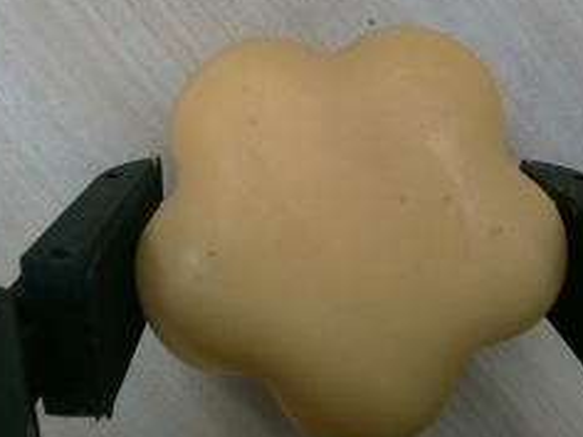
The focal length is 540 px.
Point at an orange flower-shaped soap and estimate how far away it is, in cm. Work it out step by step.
Pixel: (352, 245)
Edges: (192, 361), (490, 79)
Apparent span = sqrt((490 - 192)**2 + (361 - 79)**2) = 410 px
True span ~ 5.8 cm
Distance = focal length * true span / apparent span = 540 * 5.8 / 410 = 7.6 cm
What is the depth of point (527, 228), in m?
0.073
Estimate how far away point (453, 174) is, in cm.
7.3
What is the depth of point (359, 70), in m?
0.078
